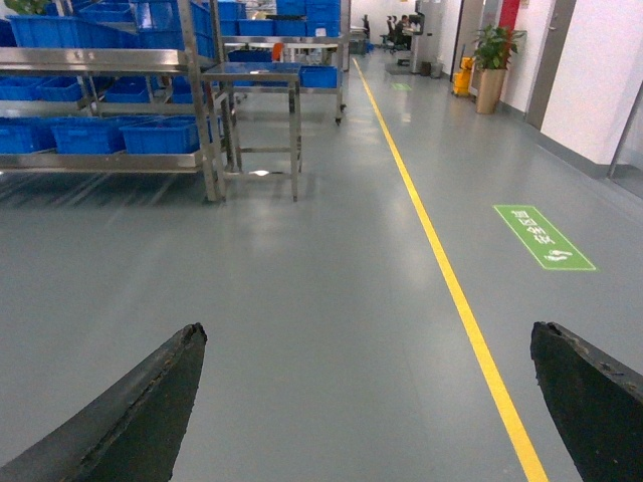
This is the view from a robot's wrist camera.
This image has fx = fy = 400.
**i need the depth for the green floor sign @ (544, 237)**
225 cm

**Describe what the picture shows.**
Two dark gripper fingers frame a view of a shiny grey floor with a yellow line running into the background, metal racks of blue bins on the left, and a white wall with a potted plant on the right.

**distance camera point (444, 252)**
209 cm

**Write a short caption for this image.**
Gripper's view of an indoor workspace

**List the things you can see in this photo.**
Blue bins on metal racks, a metal table, a yellow floor line, green floor signs, a potted plant, a yellow object by the wall, and two dark gripper fingers.

